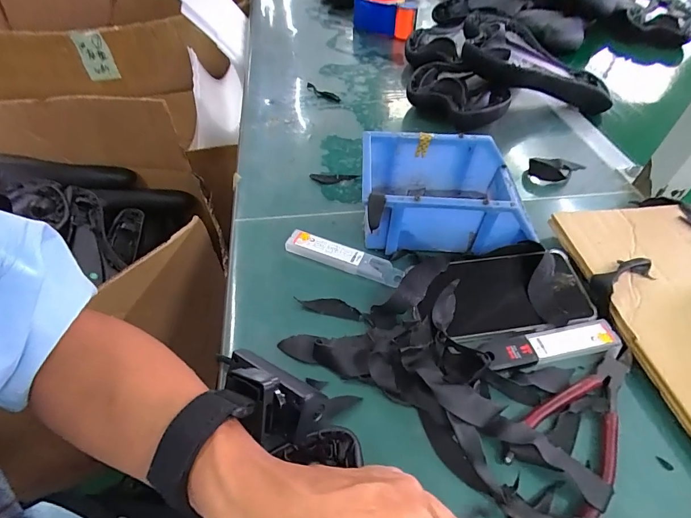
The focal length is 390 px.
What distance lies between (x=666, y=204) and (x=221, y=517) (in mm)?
538

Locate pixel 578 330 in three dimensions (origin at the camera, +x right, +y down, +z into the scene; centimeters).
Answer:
(20.6, 6.3, 34.1)

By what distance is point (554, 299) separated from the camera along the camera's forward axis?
1.172 ft

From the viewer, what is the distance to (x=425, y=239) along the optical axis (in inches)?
15.65

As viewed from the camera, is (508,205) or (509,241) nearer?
(508,205)

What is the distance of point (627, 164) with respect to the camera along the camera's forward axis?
0.517m

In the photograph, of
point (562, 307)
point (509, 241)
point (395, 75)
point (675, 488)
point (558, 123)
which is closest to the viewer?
point (675, 488)

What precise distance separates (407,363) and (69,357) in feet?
0.761

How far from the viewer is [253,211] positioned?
0.454 m

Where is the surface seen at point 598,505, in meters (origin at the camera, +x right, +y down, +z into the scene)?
(0.167, 0.163, 0.254)

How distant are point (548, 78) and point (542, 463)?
1.810 feet

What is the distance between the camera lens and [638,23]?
0.889 metres

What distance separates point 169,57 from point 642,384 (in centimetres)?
109.7

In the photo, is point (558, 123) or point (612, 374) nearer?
point (612, 374)

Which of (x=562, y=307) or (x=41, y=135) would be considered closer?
(x=562, y=307)

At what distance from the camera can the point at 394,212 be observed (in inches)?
14.43

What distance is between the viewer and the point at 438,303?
1.140 feet

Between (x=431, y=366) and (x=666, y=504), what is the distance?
180 mm

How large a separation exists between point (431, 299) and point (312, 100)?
0.428m

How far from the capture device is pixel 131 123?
2.464 feet

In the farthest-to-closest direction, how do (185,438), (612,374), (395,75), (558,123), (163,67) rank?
(163,67), (395,75), (558,123), (612,374), (185,438)

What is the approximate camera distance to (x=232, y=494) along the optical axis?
0.174 meters

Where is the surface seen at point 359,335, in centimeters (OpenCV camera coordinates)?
(1.3, 6.8, 34.5)
